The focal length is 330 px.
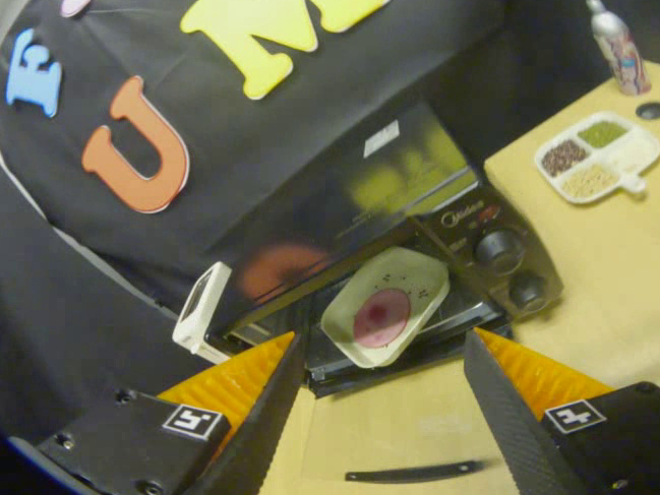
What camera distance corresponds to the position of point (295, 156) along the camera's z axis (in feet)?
2.038

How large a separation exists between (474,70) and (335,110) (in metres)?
0.280

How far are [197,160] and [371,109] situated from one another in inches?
15.38

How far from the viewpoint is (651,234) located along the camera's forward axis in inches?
8.10

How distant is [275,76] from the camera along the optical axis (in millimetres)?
523

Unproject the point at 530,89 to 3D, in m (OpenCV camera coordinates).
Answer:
(0.379, -0.340, 0.463)

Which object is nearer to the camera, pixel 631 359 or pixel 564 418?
pixel 564 418

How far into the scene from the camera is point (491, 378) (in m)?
0.106

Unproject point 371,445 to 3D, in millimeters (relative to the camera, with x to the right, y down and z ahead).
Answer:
(35, 256, 298)

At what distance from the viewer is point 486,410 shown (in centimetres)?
10.5

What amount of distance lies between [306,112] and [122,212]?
1.959 ft

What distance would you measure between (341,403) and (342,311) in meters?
0.146

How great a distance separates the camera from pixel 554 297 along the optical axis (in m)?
0.253

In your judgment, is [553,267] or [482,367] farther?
[553,267]

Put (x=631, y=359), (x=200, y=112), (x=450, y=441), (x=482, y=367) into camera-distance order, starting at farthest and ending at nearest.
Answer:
(x=200, y=112) > (x=450, y=441) > (x=631, y=359) > (x=482, y=367)

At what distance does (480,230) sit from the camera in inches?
8.00

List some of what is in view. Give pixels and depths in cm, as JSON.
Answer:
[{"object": "bottle", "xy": [618, 47], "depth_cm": 22.8}]

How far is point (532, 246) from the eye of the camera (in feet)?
0.692
